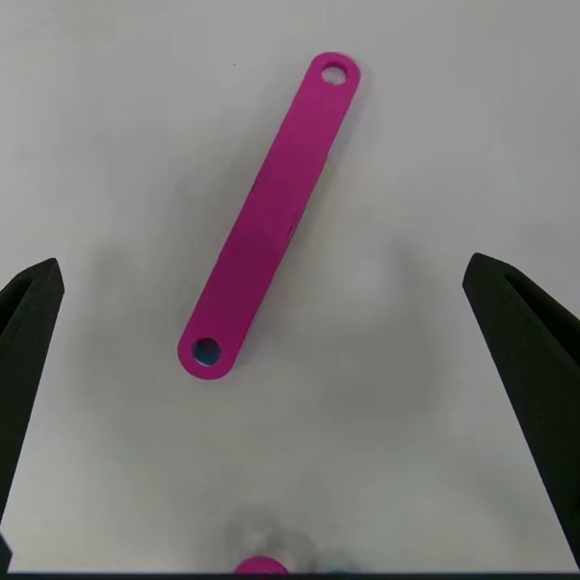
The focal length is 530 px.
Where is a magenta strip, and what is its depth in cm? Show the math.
Position in the image: (271, 213)
Endpoints: (195, 376), (344, 55)
Size in the image = √((344 - 195)² + (376 - 55)²) = 354 px
True size ≈ 12.9 cm
Distance = focal length · true size / size in the image = 530 · 12.9 / 354 = 19.3 cm
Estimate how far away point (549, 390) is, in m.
0.093
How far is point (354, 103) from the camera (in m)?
0.206
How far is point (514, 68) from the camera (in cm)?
21.0
